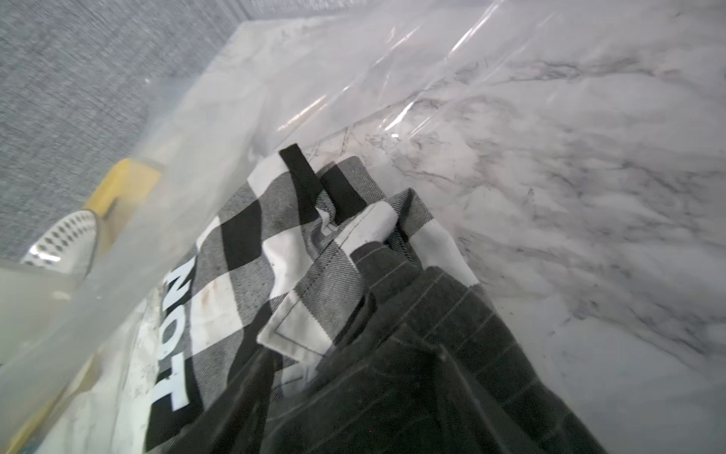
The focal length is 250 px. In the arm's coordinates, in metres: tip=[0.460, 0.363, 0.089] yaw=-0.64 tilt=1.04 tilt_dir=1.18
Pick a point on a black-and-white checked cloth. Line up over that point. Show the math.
Black-and-white checked cloth: pixel (251, 244)
Going straight down, the gripper lands at: (400, 370)
Gap right in the picture: about -0.085 m
Gap up in the picture: about 0.069 m
Picture right, in the arm's axes = (cos(yaw), sin(yaw)) = (cos(-0.64), sin(-0.64)) = (0.802, -0.597)
Picture up, in the arm's axes = (-sin(yaw), cos(yaw)) = (0.597, 0.802)
Move = gap right * picture right + gap up * picture up = -0.085 * (0.802, -0.597) + 0.069 * (0.597, 0.802) = (-0.027, 0.106) m
Target = tip + move = (0.460, 0.363) + (-0.027, 0.106) = (0.433, 0.469) m
Distance to move = sqrt((-0.027)^2 + 0.106^2) = 0.109 m
Lined up before the move (within 0.02 m)? 0.109 >= 0.02, so no
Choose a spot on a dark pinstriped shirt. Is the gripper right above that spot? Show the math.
Dark pinstriped shirt: pixel (412, 373)
Going straight down, the gripper lands at: (400, 370)
Gap right in the picture: about 0.019 m
Gap up in the picture: about -0.002 m
Picture right, in the arm's axes = (cos(yaw), sin(yaw)) = (cos(-0.64), sin(-0.64)) = (0.802, -0.597)
Picture up, in the arm's axes = (-sin(yaw), cos(yaw)) = (0.597, 0.802)
Move = gap right * picture right + gap up * picture up = 0.019 * (0.802, -0.597) + (-0.002) * (0.597, 0.802) = (0.014, -0.013) m
Target = tip + move = (0.460, 0.363) + (0.014, -0.013) = (0.474, 0.350) m
Distance to move = sqrt(0.014^2 + (-0.013)^2) = 0.019 m
Lined up (within 0.02 m)? 0.019 < 0.02, so yes
